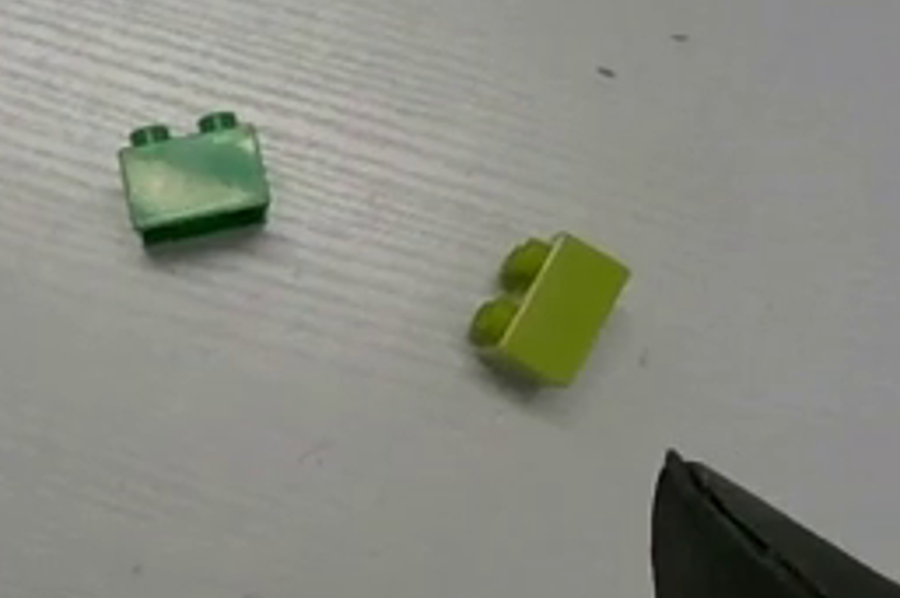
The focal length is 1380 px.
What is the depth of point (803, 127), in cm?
35.6
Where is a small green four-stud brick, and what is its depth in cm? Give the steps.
Pixel: (187, 183)
Edges: (124, 191), (261, 164)
Apparent size = √((261 - 124)² + (191 - 164)²) = 140 px
Physical size ≈ 3.2 cm
Depth = focal length · physical size / apparent size = 1380 · 3.2 / 140 = 31.5 cm
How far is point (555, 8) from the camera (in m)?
0.352
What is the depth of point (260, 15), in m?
0.346
